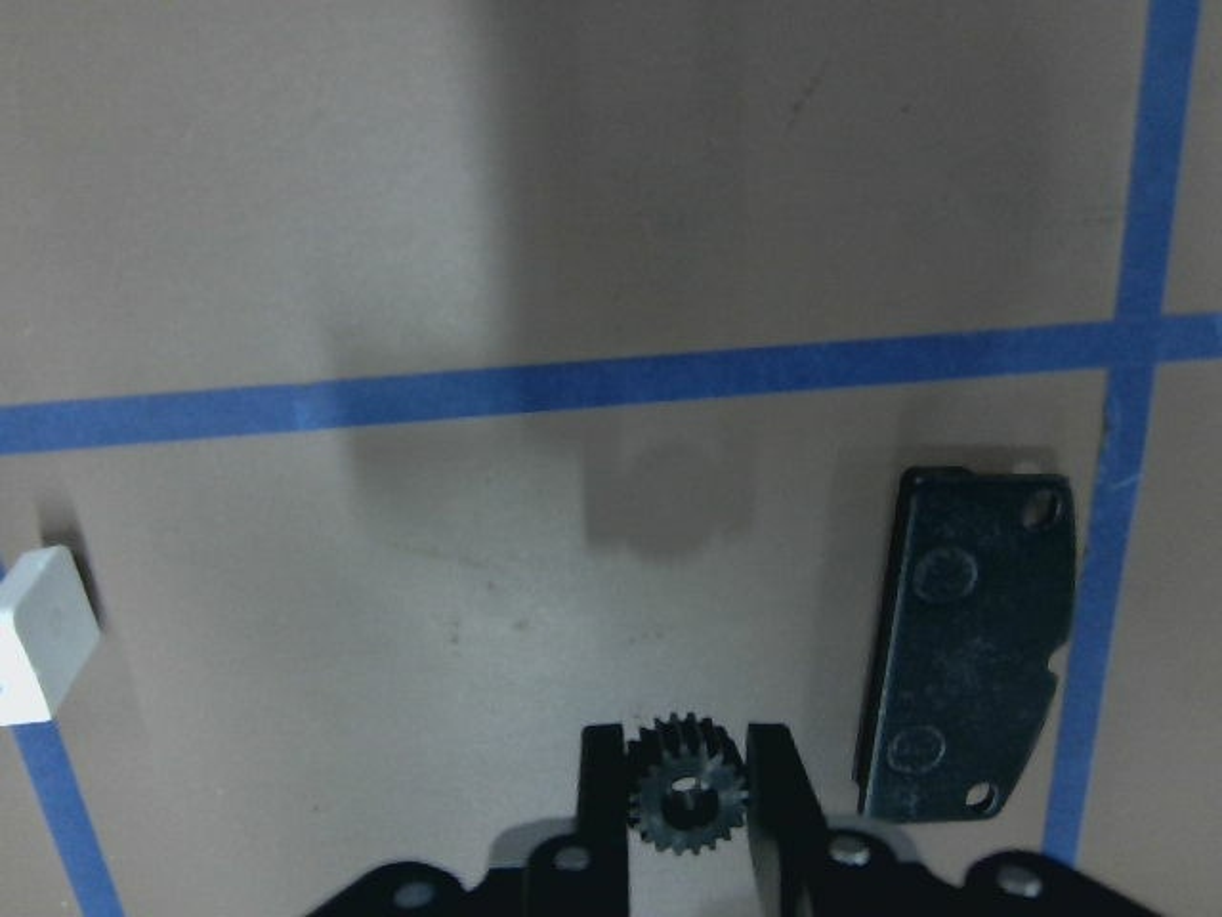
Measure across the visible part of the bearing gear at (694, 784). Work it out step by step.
Actual span ≈ 1.7 cm
Opposite edges: (634, 784), (745, 784)
Span in pixels = 745 - 634 = 111 px
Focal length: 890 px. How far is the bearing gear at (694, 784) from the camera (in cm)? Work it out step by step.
Distance from the camera = focal length * actual span / span in pixels = 890 * 1.7 / 111 = 13.6 cm
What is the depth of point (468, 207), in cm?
16.5
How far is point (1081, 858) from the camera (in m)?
0.234
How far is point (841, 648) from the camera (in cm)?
20.4
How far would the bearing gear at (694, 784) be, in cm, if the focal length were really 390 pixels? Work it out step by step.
Distance from the camera = focal length * actual span / span in pixels = 390 * 1.7 / 111 = 6.0 cm
